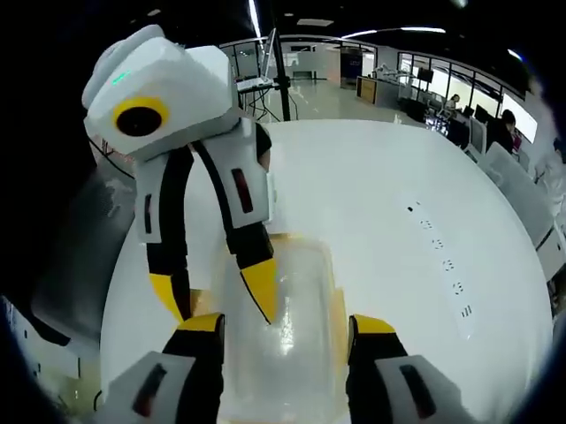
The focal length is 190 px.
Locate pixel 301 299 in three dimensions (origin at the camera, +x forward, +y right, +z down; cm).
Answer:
(20.9, 1.9, 8.5)

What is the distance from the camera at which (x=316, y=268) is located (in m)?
0.23

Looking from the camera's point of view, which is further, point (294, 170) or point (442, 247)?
point (294, 170)

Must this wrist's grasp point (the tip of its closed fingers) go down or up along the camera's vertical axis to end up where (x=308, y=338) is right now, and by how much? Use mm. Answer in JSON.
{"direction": "down", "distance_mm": 67}

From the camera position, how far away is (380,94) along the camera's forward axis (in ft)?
10.74

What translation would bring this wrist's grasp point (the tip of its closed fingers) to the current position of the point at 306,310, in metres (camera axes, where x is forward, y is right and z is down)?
(0.072, 0.014, 0.041)

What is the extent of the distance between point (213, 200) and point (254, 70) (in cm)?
592.6

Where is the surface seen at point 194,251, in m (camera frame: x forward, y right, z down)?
(0.264, -0.141, 0.037)

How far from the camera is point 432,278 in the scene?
0.654 ft

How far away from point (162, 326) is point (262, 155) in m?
0.25

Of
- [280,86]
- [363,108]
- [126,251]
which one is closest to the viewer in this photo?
[126,251]

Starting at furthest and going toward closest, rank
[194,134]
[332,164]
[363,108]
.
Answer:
[363,108]
[332,164]
[194,134]

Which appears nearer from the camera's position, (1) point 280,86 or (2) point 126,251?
(2) point 126,251

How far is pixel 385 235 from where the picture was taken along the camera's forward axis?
0.840ft

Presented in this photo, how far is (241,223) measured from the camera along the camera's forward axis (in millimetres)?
105

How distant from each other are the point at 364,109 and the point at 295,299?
4519 mm

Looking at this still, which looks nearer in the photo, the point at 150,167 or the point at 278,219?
the point at 150,167

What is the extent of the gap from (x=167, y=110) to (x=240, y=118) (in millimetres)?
46

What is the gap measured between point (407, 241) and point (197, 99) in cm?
30.3

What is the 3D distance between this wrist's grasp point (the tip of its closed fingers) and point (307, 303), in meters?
0.09

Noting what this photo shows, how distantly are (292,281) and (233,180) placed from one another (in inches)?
6.28

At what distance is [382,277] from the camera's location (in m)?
0.21

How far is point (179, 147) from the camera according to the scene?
99 mm

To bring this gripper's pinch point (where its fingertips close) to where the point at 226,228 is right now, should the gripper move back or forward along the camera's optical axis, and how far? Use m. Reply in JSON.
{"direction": "back", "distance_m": 0.020}

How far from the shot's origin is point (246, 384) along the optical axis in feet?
0.47

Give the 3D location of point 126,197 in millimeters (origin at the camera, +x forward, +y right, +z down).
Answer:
(332, -391, -74)

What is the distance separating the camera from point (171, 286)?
0.357ft
